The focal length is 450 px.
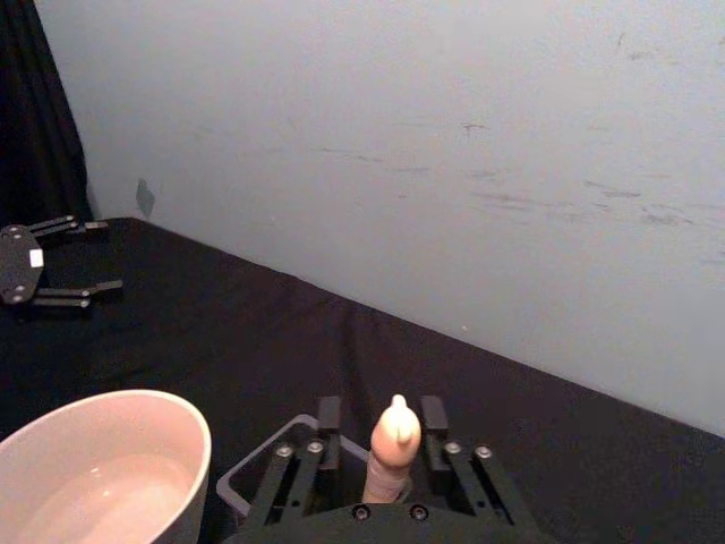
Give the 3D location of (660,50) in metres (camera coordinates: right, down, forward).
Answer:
(0.200, -0.148, 0.294)

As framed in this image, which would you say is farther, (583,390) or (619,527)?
(583,390)

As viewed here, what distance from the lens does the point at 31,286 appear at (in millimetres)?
326

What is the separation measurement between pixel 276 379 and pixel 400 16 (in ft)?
1.14

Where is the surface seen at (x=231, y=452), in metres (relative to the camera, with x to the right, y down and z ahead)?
(-0.099, 0.140, 0.343)

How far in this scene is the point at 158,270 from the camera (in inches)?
24.99

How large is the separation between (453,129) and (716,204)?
0.20 metres

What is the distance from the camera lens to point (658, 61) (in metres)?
0.30

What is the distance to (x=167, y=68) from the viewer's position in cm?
62.0

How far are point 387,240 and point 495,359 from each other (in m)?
0.17

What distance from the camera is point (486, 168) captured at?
396 millimetres

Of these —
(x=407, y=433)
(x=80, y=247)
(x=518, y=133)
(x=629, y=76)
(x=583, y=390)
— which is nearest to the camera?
(x=407, y=433)

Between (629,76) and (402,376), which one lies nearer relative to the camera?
(629,76)

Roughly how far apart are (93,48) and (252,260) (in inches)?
17.47

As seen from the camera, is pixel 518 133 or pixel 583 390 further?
pixel 583 390

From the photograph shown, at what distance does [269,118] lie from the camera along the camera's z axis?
1.759 ft

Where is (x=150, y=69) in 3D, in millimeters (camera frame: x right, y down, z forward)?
(-306, -296, 646)

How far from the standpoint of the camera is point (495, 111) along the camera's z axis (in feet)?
1.23

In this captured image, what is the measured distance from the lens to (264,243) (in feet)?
2.06

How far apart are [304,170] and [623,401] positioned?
404 mm

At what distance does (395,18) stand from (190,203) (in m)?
0.45

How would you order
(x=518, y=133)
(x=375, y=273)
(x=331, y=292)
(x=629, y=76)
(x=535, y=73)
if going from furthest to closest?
(x=331, y=292) → (x=375, y=273) → (x=518, y=133) → (x=535, y=73) → (x=629, y=76)

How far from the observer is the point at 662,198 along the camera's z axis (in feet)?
1.06
